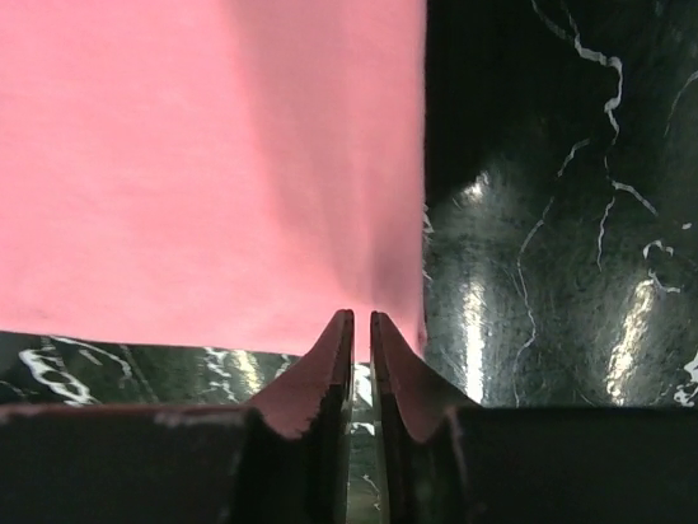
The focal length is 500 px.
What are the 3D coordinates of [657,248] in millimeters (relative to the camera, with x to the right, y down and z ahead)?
(92, -4, 144)

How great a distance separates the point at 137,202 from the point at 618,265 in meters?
0.155

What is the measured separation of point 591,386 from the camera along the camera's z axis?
18.9cm

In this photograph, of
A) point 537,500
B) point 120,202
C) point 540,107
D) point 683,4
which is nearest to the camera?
point 537,500

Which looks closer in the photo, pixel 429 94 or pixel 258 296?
pixel 429 94

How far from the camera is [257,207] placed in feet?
0.522

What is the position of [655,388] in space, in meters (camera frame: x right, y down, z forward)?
(0.116, 0.048, 0.183)

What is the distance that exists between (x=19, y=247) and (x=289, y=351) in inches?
4.26

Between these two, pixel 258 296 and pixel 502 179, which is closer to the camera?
pixel 502 179

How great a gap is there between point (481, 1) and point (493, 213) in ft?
0.192

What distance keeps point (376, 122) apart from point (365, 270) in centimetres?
5.3

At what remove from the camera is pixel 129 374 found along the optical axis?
242 mm

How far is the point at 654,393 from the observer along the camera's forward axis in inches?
7.27

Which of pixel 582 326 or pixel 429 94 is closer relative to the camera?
pixel 429 94

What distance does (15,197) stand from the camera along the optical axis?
17.2 centimetres

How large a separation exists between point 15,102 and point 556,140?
0.509ft

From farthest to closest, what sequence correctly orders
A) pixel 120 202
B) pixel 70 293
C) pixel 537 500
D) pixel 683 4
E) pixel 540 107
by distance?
pixel 70 293, pixel 120 202, pixel 540 107, pixel 683 4, pixel 537 500

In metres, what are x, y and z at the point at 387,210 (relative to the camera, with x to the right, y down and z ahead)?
(0.012, -0.016, 0.152)

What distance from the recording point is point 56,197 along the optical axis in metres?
0.170

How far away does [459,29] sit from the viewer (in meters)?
0.116

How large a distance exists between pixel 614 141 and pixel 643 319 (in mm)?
69

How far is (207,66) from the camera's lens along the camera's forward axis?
0.132m

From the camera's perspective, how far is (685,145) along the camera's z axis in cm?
12.3
